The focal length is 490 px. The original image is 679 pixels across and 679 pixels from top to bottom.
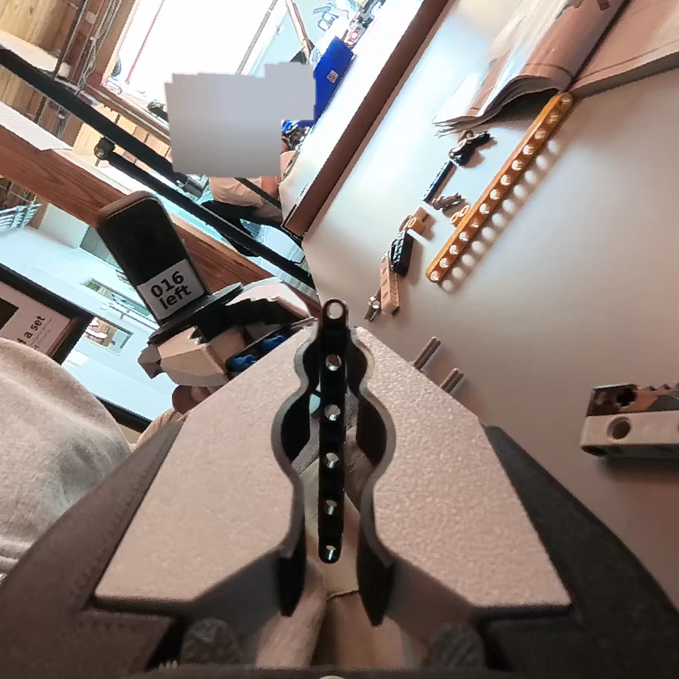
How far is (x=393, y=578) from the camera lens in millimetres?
68

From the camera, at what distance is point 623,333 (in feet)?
0.446

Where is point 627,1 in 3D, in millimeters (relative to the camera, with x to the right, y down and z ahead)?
(128, -148, 230)

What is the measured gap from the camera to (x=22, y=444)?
266mm

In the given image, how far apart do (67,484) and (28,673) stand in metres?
0.252

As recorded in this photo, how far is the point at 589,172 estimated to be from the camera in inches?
7.60

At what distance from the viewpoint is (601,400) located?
0.121 metres

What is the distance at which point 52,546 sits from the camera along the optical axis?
0.224ft

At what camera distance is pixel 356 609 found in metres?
0.177

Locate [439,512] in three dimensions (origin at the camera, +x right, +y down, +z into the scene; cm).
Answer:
(1.6, 2.8, 7.4)

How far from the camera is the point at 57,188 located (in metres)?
1.835

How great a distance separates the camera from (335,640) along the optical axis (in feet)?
0.580

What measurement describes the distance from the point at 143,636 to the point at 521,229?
20.5cm

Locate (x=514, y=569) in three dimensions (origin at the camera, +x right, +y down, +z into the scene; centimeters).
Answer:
(2.4, 3.3, 6.6)
